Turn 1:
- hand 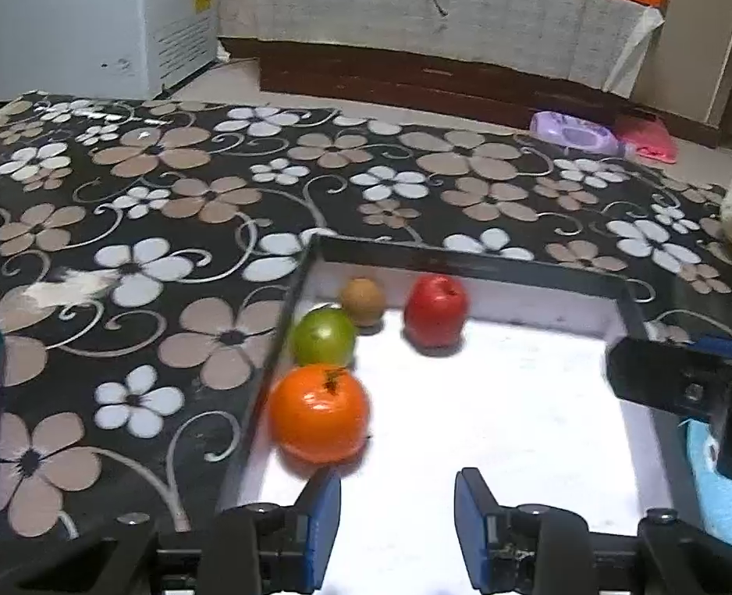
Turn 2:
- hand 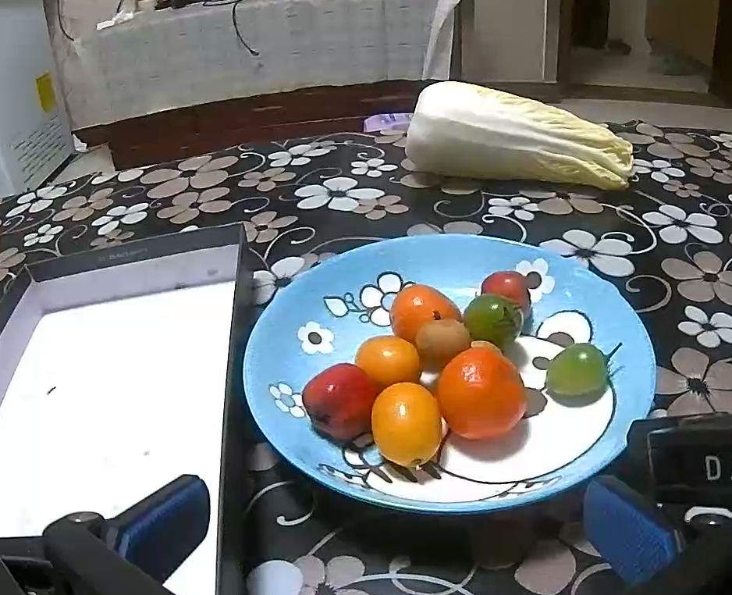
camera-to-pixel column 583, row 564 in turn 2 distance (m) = 0.212
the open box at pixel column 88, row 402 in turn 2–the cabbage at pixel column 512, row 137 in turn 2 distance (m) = 0.383
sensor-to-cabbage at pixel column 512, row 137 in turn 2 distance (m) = 0.475
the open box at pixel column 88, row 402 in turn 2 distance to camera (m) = 0.314
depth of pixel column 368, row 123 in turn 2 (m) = 1.797
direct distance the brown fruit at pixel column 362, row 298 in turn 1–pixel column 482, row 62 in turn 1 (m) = 1.566
